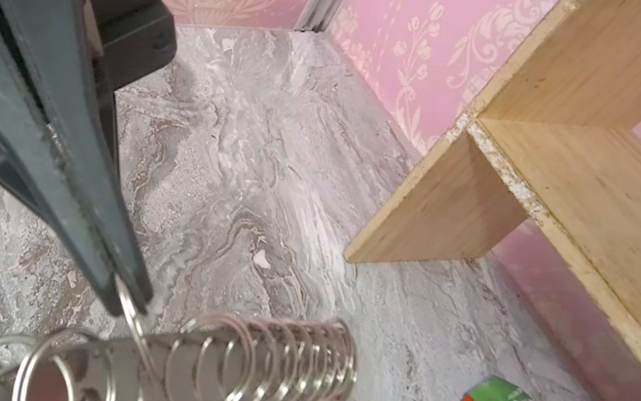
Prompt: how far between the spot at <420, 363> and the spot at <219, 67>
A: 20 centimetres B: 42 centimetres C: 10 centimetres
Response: B

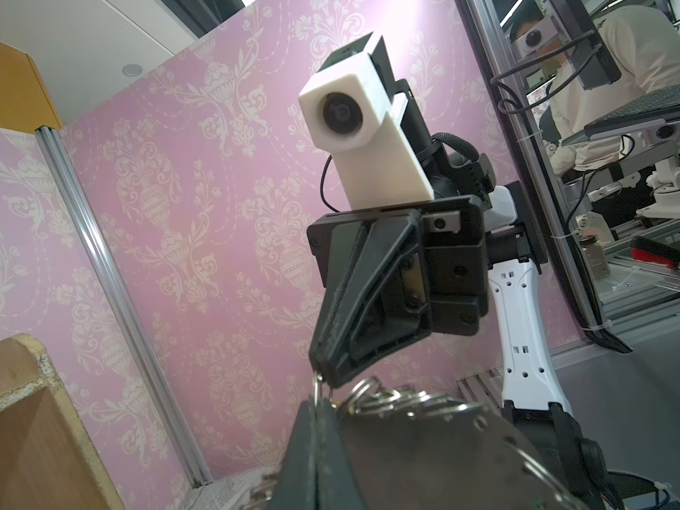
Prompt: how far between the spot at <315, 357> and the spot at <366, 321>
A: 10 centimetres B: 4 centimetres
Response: B

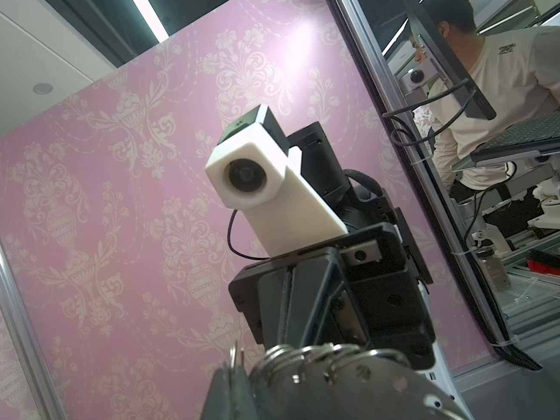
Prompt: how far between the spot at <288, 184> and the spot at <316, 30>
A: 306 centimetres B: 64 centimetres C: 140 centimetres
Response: B

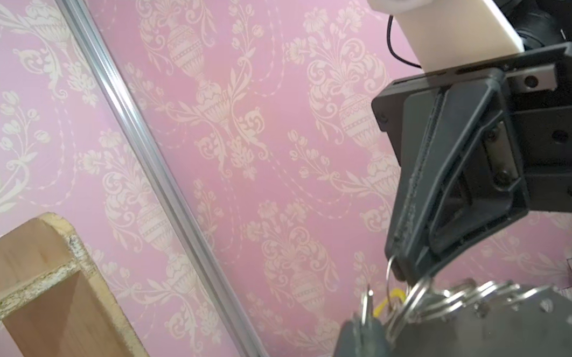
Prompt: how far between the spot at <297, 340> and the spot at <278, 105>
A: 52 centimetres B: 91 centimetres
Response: A

